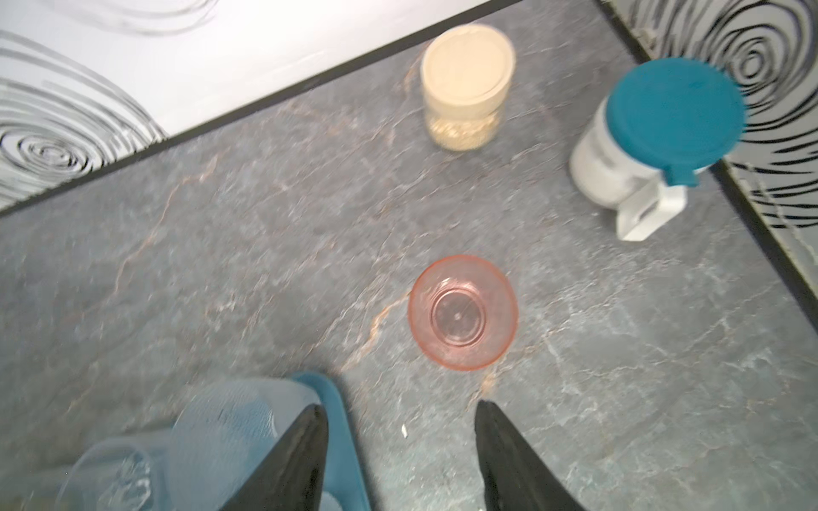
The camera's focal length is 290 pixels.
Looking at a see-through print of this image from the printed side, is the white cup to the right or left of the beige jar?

Right

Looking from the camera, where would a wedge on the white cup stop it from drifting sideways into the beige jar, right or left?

Left

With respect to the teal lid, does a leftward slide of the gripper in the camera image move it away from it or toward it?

Away from it

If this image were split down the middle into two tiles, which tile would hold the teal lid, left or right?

Right

